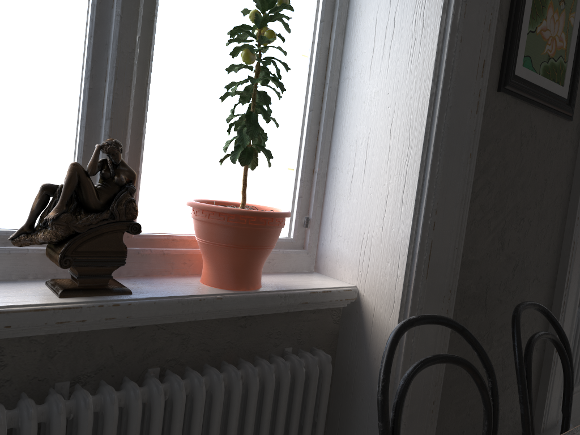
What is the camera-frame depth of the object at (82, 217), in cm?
104.8
